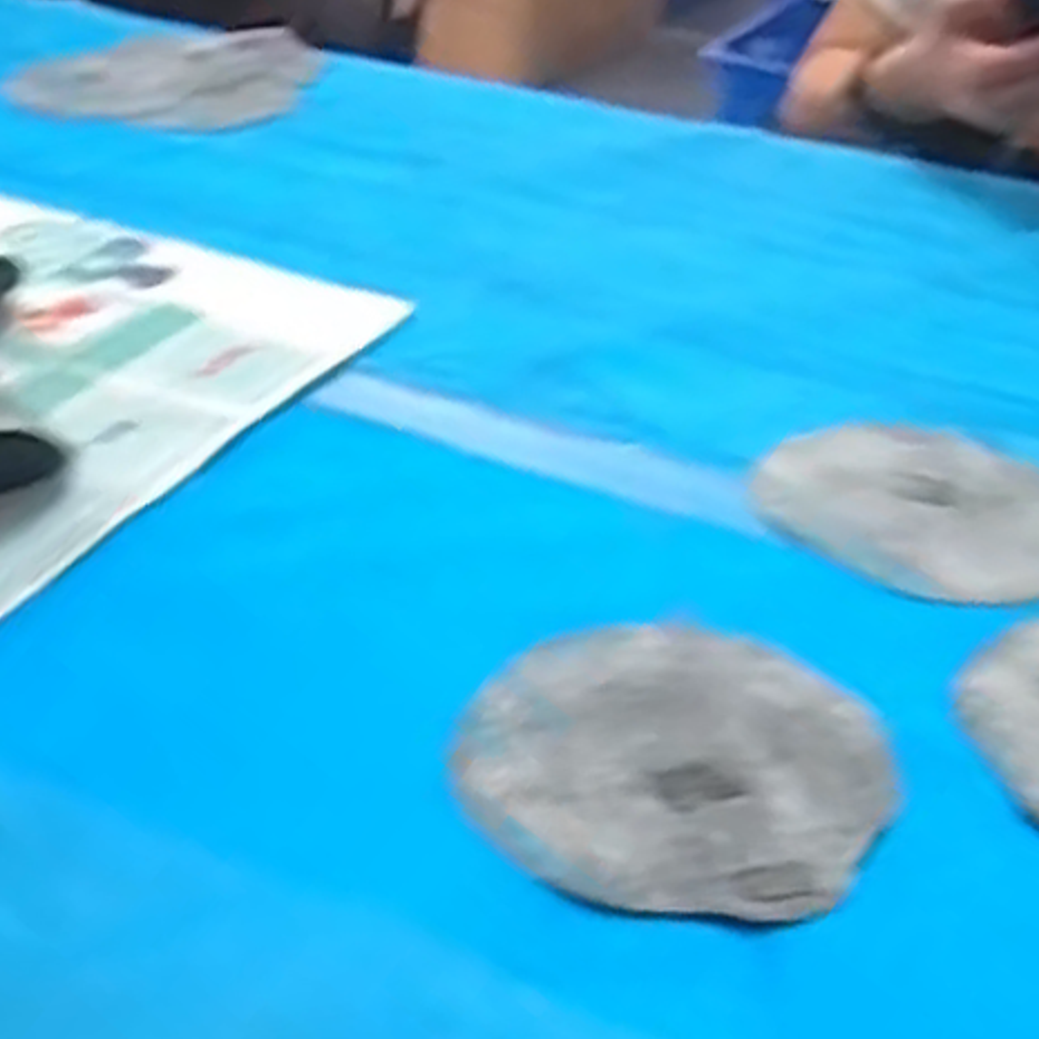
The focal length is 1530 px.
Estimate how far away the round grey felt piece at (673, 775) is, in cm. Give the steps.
Opposite edges: (450, 747), (899, 803)
True size ≈ 16.0 cm
Size in the image = √((899 - 450)² + (803 - 747)²) = 452 px
Distance = focal length · true size / size in the image = 1530 · 16.0 / 452 = 54.2 cm
